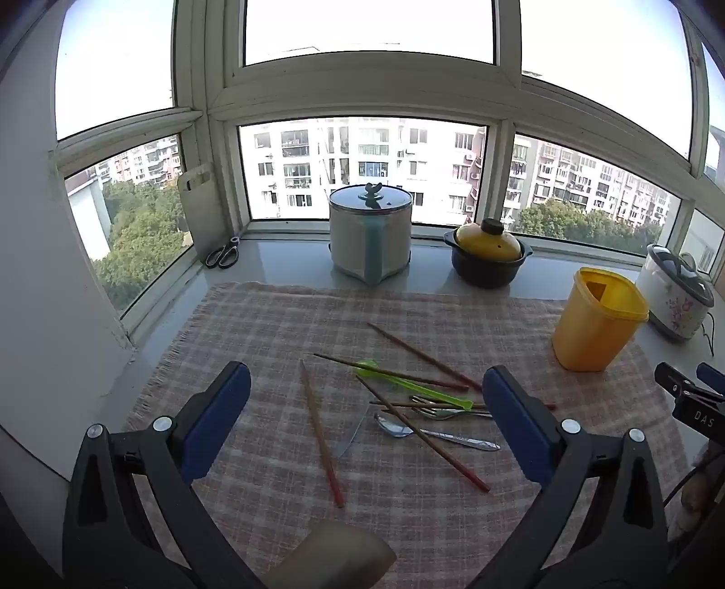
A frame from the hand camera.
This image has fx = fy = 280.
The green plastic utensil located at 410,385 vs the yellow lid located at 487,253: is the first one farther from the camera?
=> no
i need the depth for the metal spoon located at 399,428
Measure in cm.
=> 29.7 centimeters
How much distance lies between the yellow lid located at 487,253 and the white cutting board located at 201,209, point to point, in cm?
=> 65.0 centimeters
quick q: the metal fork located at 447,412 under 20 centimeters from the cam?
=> no
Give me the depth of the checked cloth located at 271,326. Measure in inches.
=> 17.8 inches
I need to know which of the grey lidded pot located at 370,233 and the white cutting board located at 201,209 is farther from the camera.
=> the white cutting board
